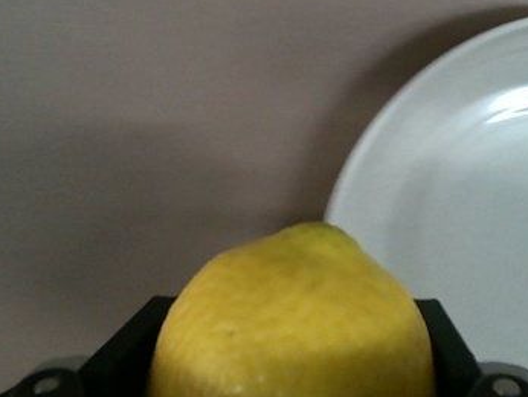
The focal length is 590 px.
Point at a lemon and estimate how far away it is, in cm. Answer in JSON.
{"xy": [292, 365], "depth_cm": 10.6}
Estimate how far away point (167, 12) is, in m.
0.220
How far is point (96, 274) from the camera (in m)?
0.236
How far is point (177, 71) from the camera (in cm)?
22.5
